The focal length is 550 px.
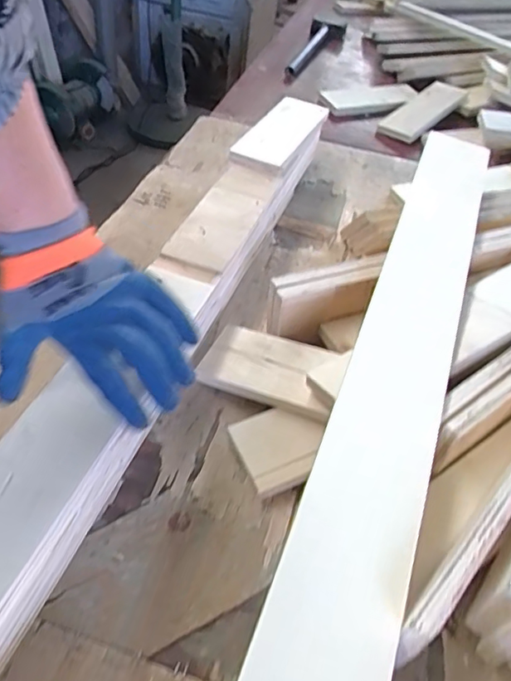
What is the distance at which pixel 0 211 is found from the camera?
371mm

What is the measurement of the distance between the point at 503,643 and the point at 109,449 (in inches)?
11.30

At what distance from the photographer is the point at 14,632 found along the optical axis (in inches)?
13.69

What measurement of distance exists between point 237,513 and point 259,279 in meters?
0.293

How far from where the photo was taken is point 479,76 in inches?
37.62

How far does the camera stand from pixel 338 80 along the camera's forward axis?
1.066 metres

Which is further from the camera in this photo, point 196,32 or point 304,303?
point 196,32

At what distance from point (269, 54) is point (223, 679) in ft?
3.634

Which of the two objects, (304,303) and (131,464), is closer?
(131,464)

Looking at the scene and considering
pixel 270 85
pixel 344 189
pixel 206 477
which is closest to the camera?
pixel 206 477

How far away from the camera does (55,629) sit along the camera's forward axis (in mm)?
375

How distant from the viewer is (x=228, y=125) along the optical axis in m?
0.920

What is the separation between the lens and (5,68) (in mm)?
345

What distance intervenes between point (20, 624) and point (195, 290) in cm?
30.3

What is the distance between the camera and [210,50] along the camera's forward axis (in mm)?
2420

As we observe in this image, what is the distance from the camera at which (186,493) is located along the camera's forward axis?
0.452 metres

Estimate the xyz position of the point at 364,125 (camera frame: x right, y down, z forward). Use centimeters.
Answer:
(18.8, -37.0, 94.5)

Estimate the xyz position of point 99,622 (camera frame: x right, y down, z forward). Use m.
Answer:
(-0.108, 0.196, 0.380)

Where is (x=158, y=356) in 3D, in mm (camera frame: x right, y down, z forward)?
(-72, 12, 407)

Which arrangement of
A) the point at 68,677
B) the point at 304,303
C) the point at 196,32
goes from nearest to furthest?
the point at 68,677
the point at 304,303
the point at 196,32

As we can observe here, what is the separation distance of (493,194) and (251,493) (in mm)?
489

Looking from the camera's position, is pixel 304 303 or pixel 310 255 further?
pixel 310 255

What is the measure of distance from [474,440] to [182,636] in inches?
11.58
